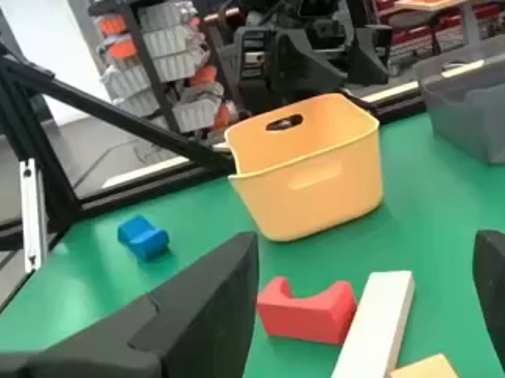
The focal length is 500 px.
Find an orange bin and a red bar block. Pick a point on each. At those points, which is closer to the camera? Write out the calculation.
Orange bin: pixel (307, 176), depth: about 42.3 cm
Red bar block: pixel (310, 318), depth: about 32.1 cm
Depths: 32.1 < 42.3
Closer to the camera: red bar block
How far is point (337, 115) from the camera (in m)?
0.55
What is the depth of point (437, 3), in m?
2.09
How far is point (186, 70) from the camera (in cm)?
229.2
